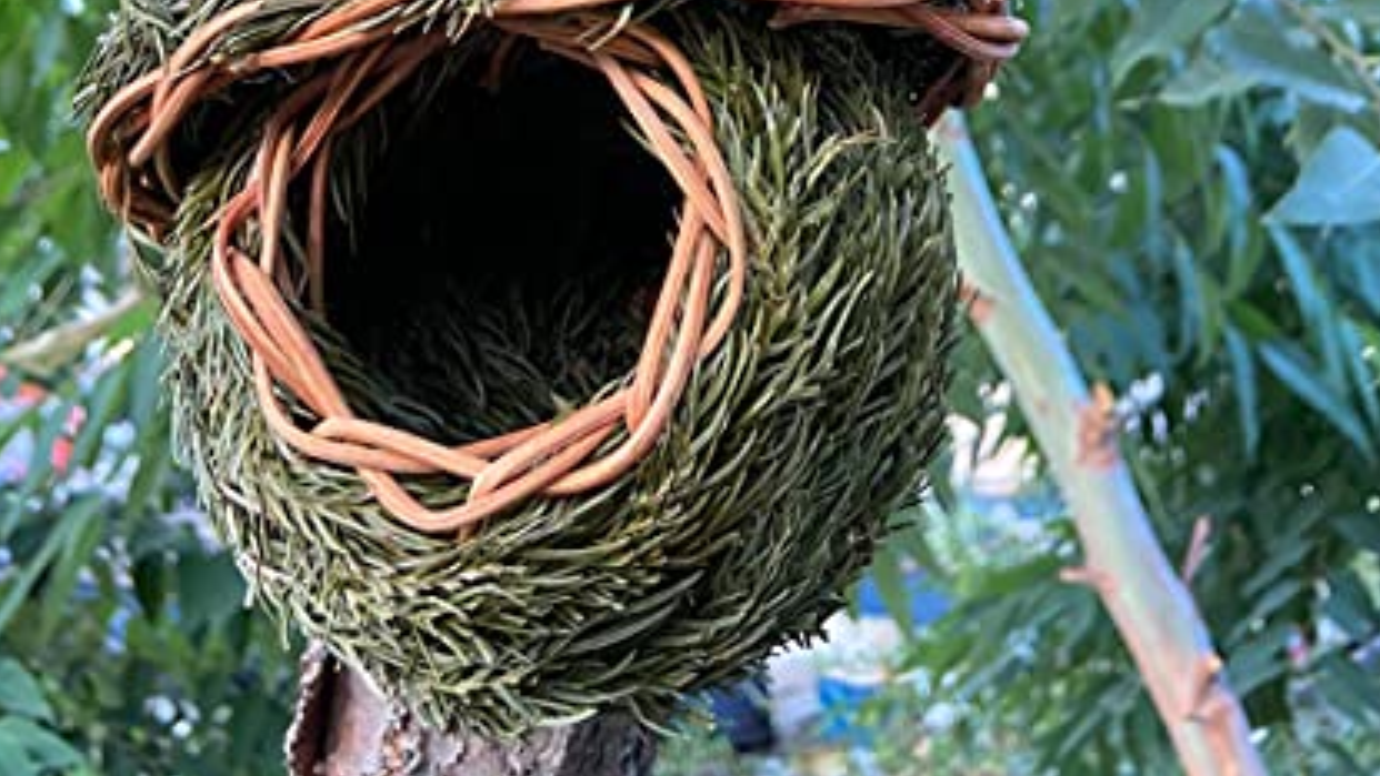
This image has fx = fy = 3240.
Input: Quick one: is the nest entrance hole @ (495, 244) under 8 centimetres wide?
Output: yes
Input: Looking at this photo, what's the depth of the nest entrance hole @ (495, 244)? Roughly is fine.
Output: 63 centimetres
